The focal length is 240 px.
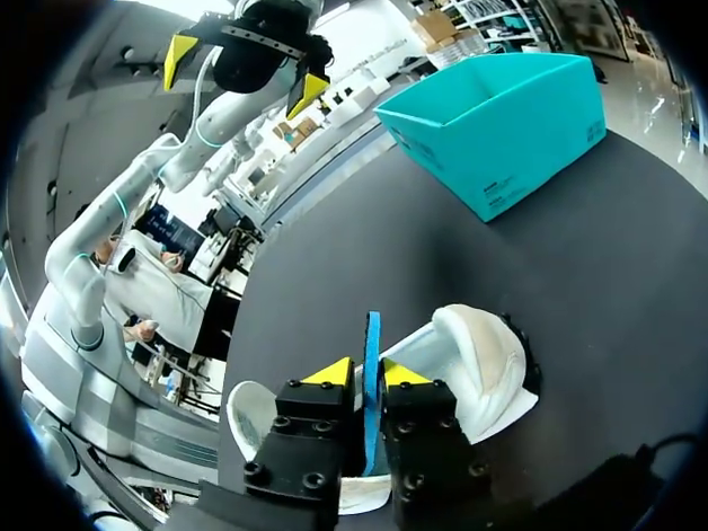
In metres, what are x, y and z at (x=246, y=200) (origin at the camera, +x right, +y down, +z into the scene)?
(-0.976, -0.592, 1.931)

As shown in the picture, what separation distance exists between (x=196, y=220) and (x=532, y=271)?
6100 millimetres

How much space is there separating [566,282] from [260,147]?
4683 mm

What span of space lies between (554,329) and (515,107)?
22.3 cm

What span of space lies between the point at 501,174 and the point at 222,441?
0.680 m

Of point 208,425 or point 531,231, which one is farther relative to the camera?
point 208,425

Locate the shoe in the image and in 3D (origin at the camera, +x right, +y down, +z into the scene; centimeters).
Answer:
[477,351], at (5.6, 3.9, 9.2)

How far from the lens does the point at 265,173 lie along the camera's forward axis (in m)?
4.097

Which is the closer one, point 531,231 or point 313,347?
point 531,231

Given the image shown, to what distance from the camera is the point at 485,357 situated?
0.091 meters

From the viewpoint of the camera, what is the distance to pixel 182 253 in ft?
7.029

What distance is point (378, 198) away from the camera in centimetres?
48.4

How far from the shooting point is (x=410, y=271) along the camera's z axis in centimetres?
30.5

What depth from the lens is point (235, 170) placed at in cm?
161.3

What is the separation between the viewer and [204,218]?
4.715 m

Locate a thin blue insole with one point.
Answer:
(372, 332)

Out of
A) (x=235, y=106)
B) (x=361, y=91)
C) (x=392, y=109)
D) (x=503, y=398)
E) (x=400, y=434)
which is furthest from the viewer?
(x=361, y=91)

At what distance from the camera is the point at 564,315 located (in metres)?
0.144

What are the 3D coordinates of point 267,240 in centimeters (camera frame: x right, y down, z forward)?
(-34.8, -10.1, 90.9)
